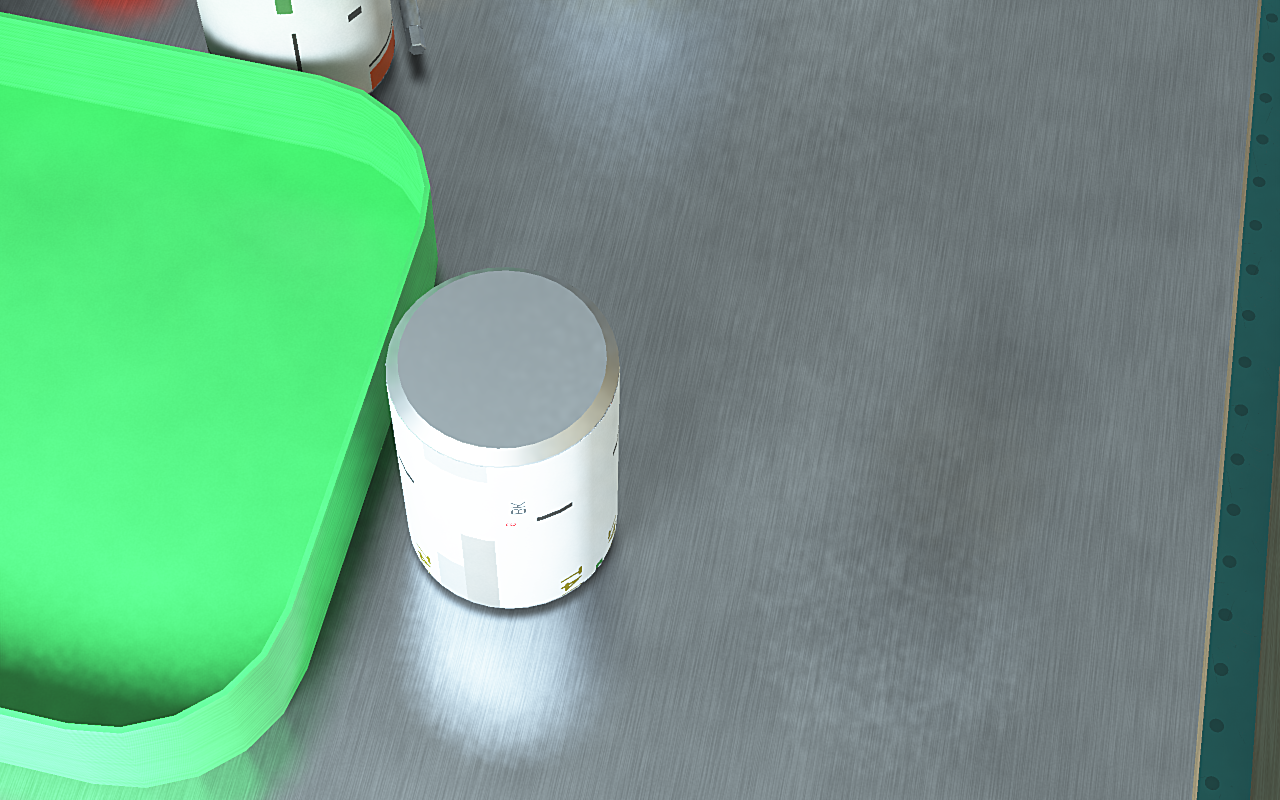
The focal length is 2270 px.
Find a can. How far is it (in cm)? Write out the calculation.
Location: (507, 434)
Edges: (395, 438), (618, 438)
Apparent size = 618 - 395 = 223 px
Real size ~ 7.2 cm
Depth = focal length * real size / apparent size = 2270 * 7.2 / 223 = 73.3 cm
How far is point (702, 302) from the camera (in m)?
0.858
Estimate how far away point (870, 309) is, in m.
0.858
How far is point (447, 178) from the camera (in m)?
0.886
